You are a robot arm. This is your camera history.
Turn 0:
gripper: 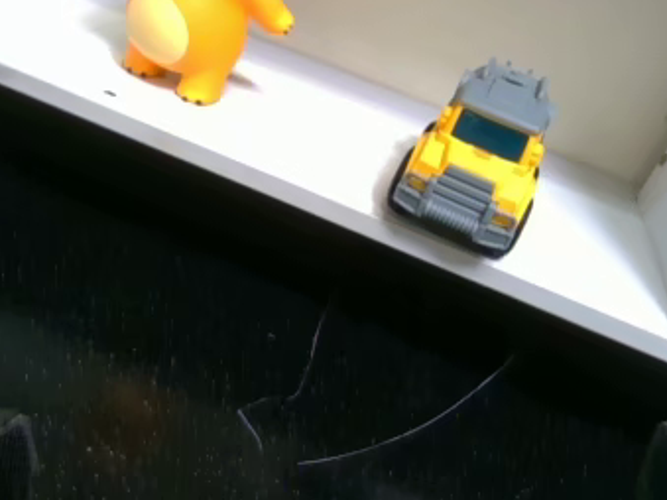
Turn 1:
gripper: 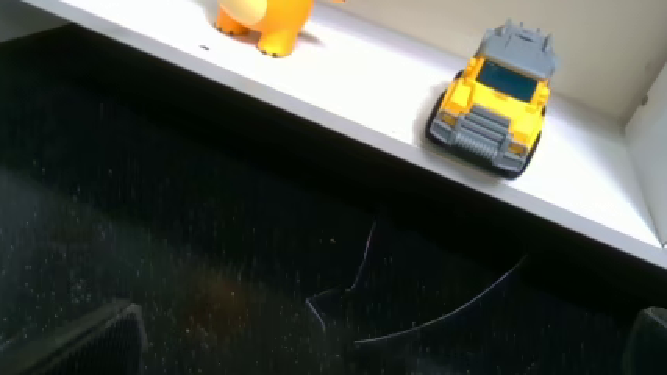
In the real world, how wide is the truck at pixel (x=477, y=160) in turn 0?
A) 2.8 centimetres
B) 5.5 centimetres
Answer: B) 5.5 centimetres
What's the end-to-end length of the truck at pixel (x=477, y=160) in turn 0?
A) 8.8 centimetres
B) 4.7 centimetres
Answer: A) 8.8 centimetres
